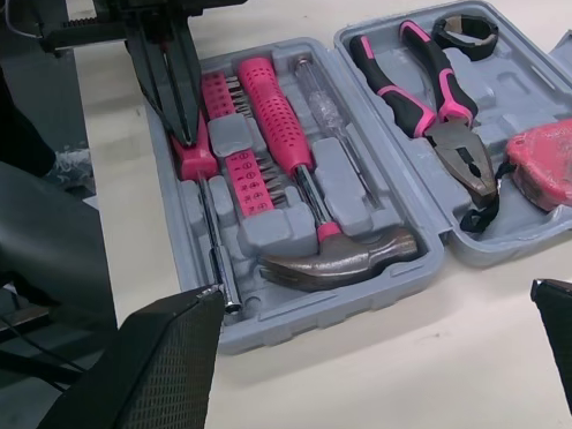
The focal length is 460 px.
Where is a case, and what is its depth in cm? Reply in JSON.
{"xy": [522, 88], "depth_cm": 29.0}
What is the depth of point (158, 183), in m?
0.27
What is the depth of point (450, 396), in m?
0.19
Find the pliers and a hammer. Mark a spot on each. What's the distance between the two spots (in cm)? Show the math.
Pliers: at (461, 151), depth ≈ 25.4 cm
Hammer: at (346, 261), depth ≈ 21.4 cm
Gap in the image plane ≈ 8.9 cm
Depth gap = 25.4 - 21.4 = 4.0 cm
Total distance = sqrt(gap in the image plane^2 + depth gap^2) = sqrt(8.9^2 + 4.0^2) = 9.8 cm
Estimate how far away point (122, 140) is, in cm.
28.7
